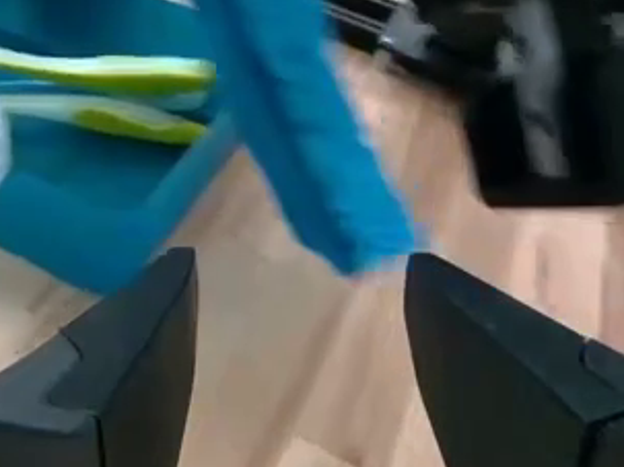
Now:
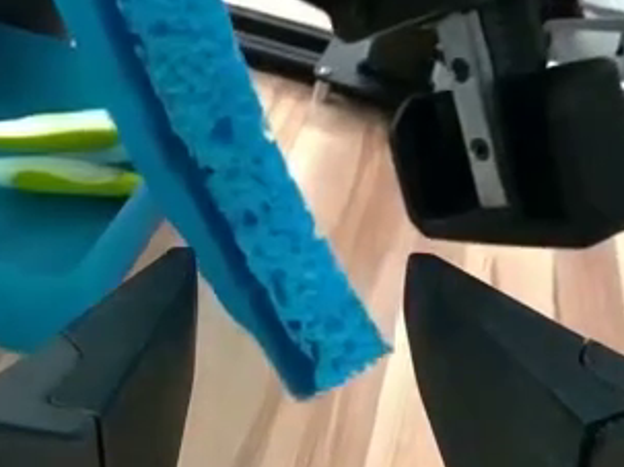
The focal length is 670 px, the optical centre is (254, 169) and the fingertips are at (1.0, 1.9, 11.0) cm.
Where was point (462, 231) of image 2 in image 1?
[518, 198]
